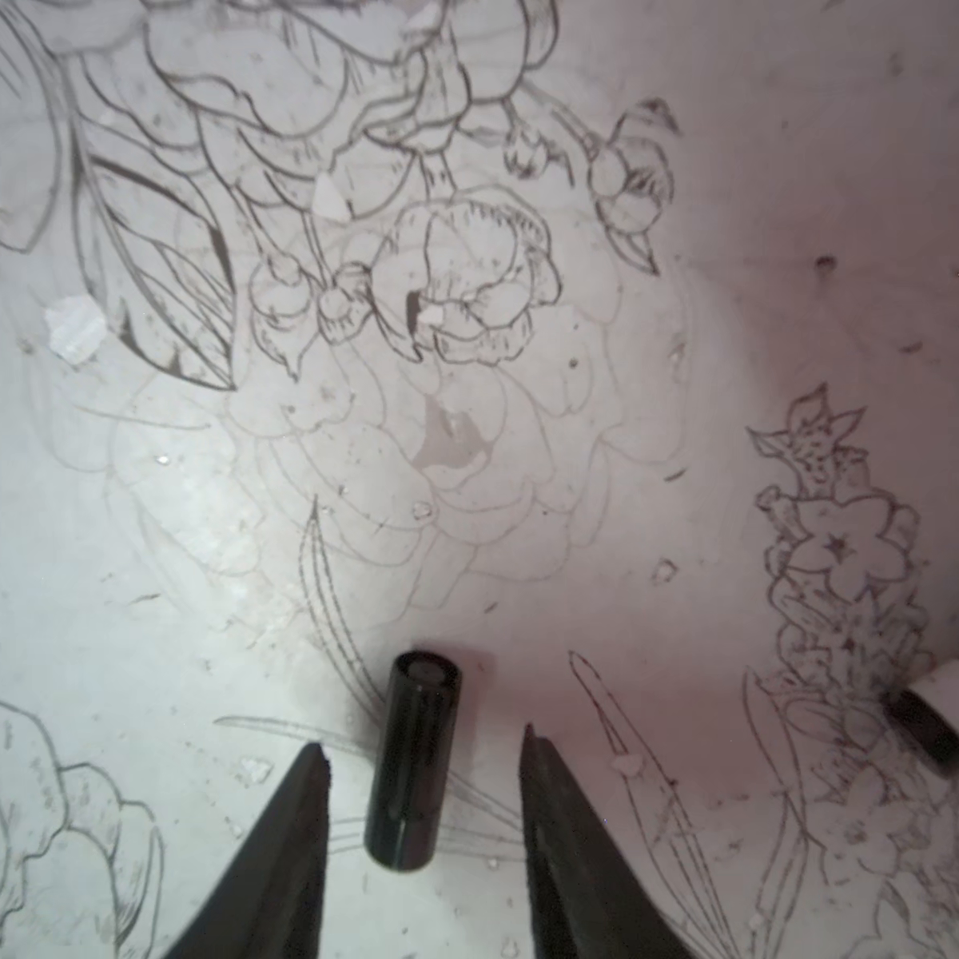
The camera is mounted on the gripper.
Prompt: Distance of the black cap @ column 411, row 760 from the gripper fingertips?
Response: It measures 0.4 centimetres.

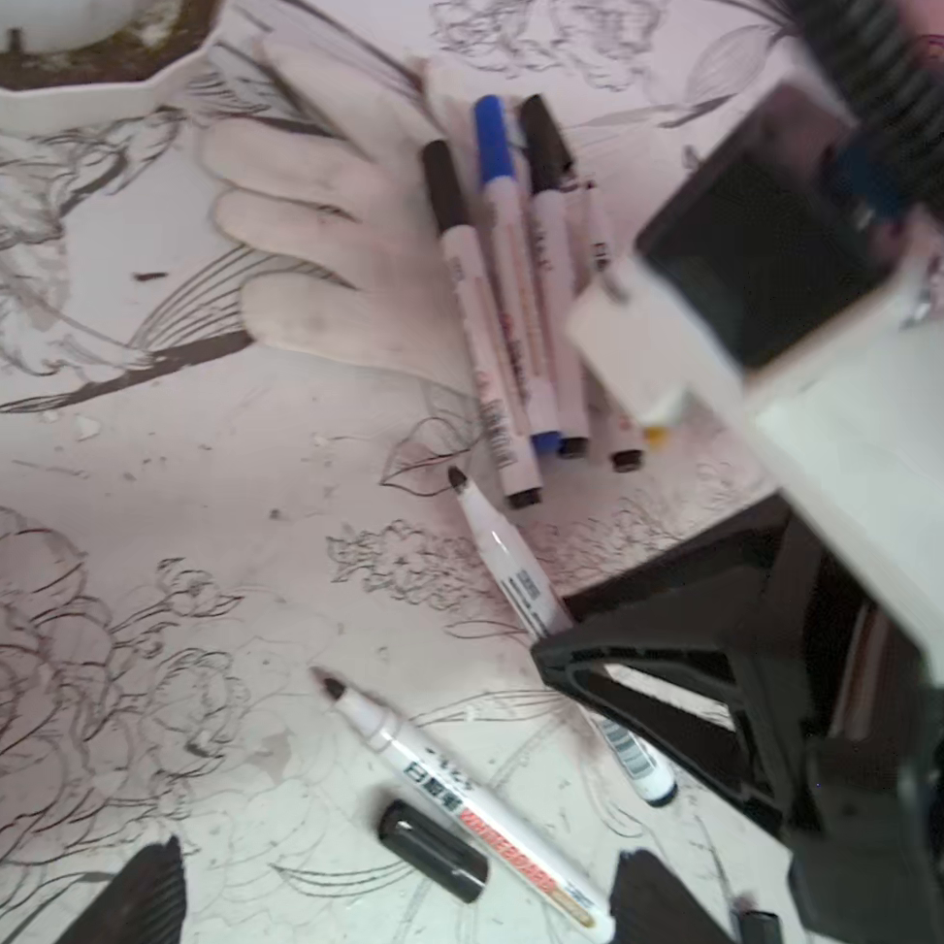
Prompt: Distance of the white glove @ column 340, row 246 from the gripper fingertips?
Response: It measures 19.5 centimetres.

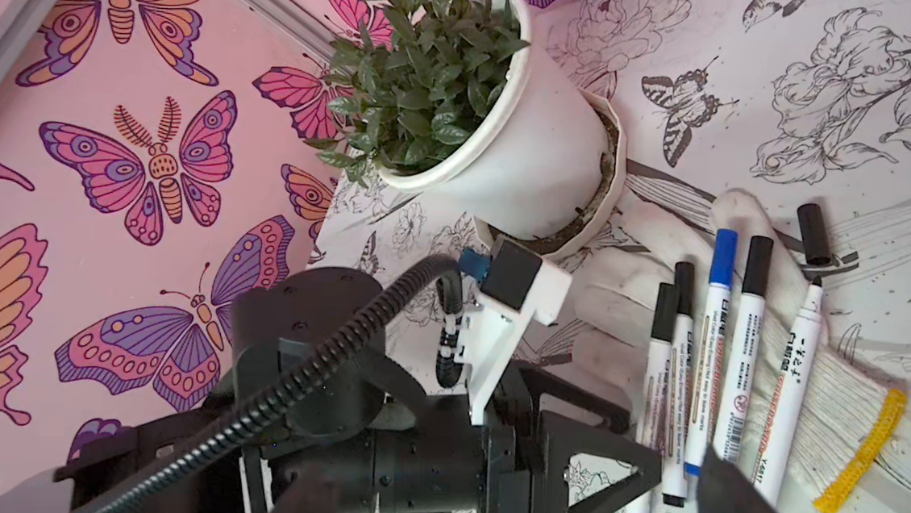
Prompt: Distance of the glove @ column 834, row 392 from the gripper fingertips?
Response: It measures 26.1 centimetres.

